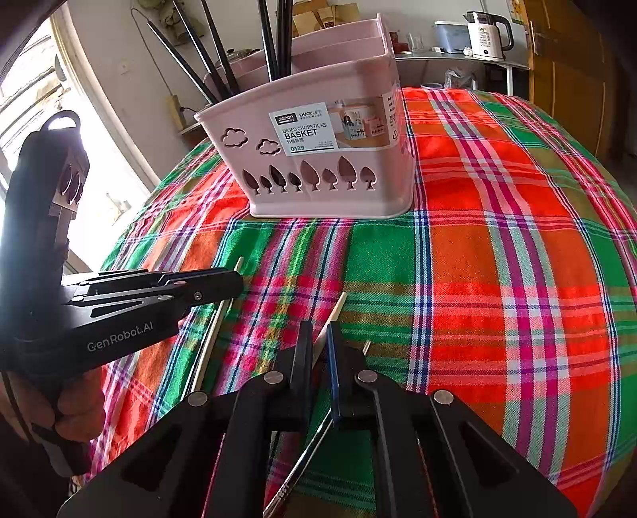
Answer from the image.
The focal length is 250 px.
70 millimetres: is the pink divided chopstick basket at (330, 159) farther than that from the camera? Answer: yes
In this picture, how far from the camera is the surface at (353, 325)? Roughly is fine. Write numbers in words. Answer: one hundred twenty-seven millimetres
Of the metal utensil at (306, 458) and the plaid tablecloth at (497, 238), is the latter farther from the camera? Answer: yes
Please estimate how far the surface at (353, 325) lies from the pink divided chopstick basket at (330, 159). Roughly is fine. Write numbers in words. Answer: one hundred four millimetres
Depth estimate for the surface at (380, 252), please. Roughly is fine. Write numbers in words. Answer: one hundred fifty millimetres
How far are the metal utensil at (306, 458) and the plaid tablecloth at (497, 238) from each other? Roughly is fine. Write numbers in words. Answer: one hundred sixty-six millimetres
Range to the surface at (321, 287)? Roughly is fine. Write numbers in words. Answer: one hundred forty-eight millimetres
